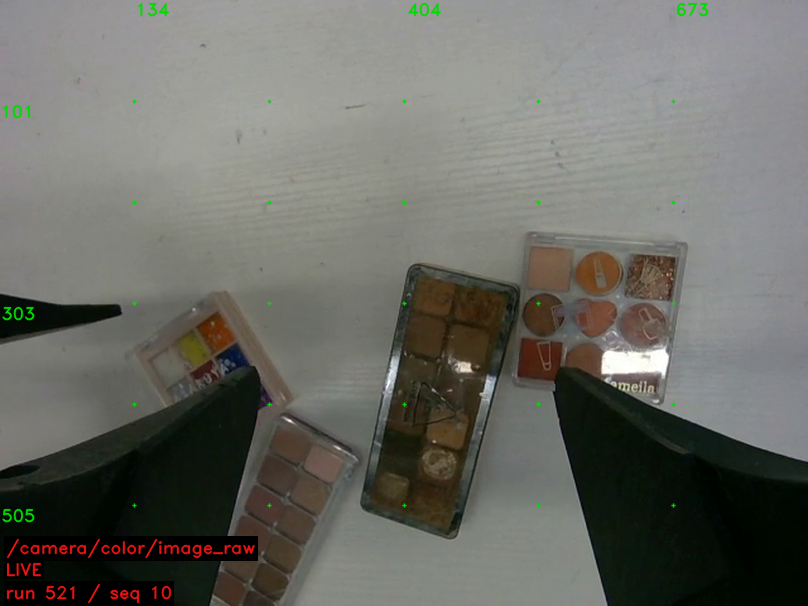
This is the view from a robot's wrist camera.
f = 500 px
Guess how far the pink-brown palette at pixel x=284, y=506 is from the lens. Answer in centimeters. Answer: 26.9 centimeters
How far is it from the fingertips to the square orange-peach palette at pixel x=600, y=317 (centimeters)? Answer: 10.8 centimeters
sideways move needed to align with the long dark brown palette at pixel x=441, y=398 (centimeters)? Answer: right by 1.7 centimeters
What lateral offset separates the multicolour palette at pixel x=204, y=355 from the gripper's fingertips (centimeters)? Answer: left by 10.9 centimeters
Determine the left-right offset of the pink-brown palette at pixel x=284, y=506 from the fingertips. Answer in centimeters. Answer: left by 6.6 centimeters
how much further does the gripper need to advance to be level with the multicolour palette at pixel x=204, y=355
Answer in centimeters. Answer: 7.9 centimeters
